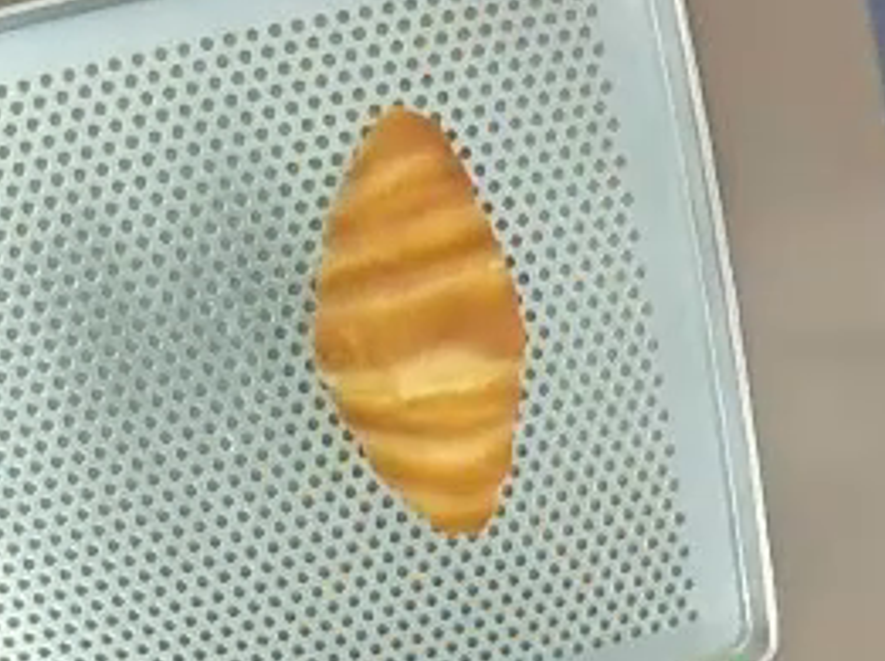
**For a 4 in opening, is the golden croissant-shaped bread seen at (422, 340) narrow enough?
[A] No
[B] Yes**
B

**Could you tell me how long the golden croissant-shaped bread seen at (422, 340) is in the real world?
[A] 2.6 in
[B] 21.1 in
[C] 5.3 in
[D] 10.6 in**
C

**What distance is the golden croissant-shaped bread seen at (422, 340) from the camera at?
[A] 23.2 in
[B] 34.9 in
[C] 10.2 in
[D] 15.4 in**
D

